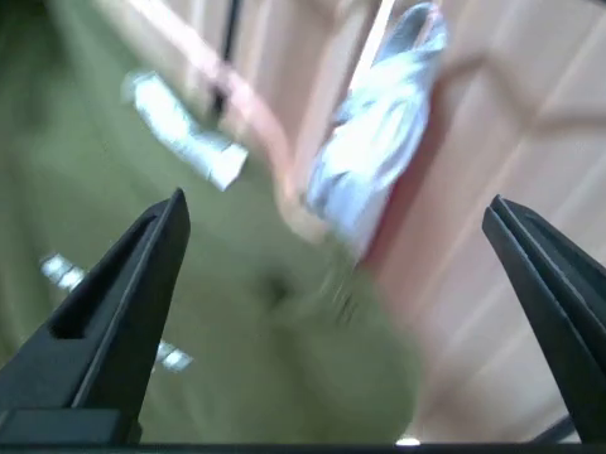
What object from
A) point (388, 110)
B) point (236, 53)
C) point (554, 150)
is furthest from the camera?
point (236, 53)

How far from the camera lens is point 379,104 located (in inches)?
16.13

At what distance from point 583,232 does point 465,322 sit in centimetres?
30.7

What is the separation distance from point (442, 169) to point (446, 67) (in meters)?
0.170

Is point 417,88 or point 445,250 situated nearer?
point 417,88

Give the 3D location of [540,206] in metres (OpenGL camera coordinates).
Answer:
(0.383, 0.033, -0.647)

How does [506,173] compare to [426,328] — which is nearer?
[506,173]

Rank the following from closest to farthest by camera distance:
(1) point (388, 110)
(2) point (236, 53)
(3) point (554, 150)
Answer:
(1) point (388, 110), (3) point (554, 150), (2) point (236, 53)

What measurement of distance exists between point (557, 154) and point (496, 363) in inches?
18.88

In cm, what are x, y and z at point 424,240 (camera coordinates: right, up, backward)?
(24.1, -2.6, -80.1)

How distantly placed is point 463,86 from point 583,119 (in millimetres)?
169

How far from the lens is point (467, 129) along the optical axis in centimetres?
64.5

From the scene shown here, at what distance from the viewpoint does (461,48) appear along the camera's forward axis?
591mm

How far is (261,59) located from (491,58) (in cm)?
40.0

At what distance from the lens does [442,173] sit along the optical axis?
0.709m

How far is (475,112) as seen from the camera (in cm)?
62.7

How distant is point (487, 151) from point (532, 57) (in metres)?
0.150

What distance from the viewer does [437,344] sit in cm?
93.1

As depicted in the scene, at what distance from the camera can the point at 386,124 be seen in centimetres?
40.4

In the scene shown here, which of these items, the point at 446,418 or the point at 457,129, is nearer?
the point at 457,129

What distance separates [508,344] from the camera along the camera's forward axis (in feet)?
2.682

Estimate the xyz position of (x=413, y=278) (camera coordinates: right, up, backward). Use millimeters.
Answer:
(236, -108, -864)

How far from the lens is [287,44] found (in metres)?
0.706
